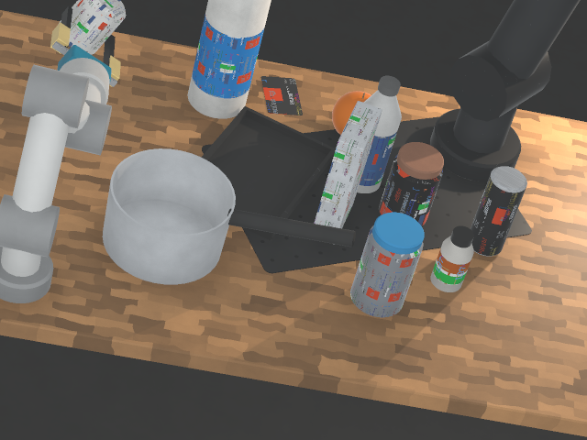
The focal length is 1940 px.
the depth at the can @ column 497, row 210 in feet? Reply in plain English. I'd estimate 8.9 ft.
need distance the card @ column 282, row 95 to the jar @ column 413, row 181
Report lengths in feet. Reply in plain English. 1.1 ft
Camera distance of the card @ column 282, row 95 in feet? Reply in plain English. It's about 9.7 ft away.
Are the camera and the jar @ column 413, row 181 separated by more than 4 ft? Yes
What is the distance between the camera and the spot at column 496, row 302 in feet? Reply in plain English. Its depth is about 8.9 ft.
